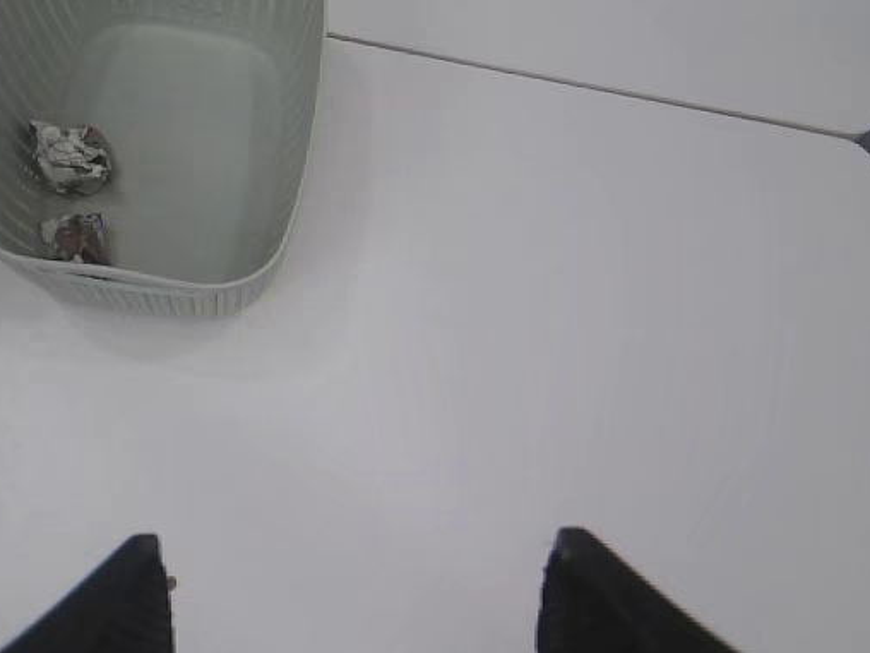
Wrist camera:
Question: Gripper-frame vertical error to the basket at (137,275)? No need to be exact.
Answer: The gripper should go 4cm down.

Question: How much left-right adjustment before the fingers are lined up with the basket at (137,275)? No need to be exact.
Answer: Maybe 9cm to the left.

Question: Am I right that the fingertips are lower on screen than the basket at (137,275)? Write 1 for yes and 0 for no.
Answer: 1.

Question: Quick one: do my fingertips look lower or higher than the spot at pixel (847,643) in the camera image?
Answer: The fingertips are higher in the camera image.

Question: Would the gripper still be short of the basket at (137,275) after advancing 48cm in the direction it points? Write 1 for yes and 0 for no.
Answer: 0

